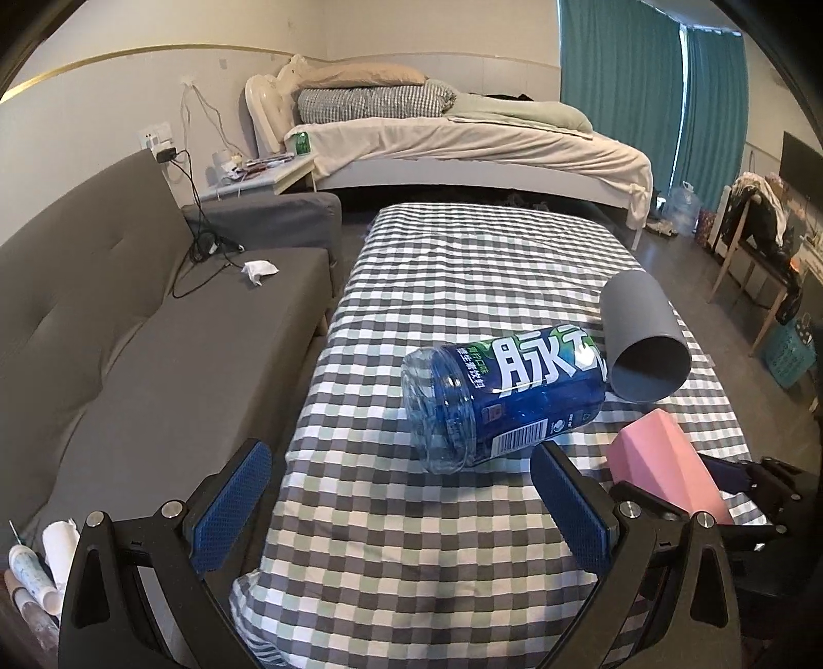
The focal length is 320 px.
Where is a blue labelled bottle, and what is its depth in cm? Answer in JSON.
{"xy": [478, 403], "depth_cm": 13.8}
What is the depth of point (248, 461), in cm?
9.1
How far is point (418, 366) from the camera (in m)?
0.16
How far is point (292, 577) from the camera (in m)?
0.14
